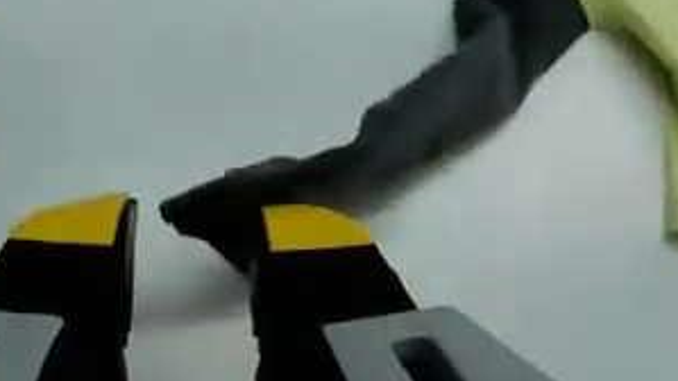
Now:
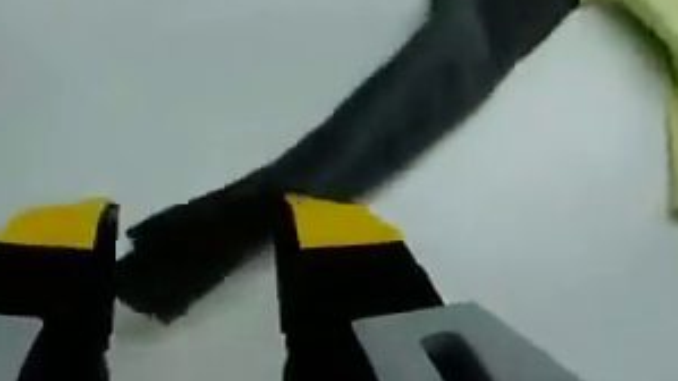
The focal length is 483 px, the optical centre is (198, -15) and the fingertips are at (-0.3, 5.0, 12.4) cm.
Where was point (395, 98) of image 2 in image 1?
[412, 115]
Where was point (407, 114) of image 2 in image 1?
[421, 132]
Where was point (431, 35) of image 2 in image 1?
[448, 56]
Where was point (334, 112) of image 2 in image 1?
[359, 127]
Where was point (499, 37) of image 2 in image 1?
[512, 60]
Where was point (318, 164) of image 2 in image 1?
[333, 177]
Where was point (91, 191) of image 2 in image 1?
[110, 186]
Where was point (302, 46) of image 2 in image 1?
[322, 62]
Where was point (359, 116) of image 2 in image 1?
[377, 132]
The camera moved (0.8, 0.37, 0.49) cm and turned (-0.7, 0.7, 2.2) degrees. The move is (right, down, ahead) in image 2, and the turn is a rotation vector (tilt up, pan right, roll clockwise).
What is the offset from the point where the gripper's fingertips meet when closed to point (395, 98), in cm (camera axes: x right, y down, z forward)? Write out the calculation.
Match in image 1: (412, 115)
Lens distortion: too large to triangulate
Depth by eye ≈ 18.0 cm
Right of the camera ≈ 8.0 cm
Down from the camera ≈ 4.6 cm
Offset = (right, down, depth) - fingertips = (8.0, 4.6, 18.0) - (-0.3, 5.0, 12.4) = (8.3, -0.4, 5.6) cm
Between the fingers? no
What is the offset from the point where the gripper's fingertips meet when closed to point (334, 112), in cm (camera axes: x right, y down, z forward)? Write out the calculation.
Match in image 1: (359, 127)
Lens distortion: too large to triangulate
Depth by eye ≈ 18.6 cm
Right of the camera ≈ 5.5 cm
Down from the camera ≈ 5.1 cm
Offset = (right, down, depth) - fingertips = (5.5, 5.1, 18.6) - (-0.3, 5.0, 12.4) = (5.8, 0.1, 6.2) cm
Between the fingers? no
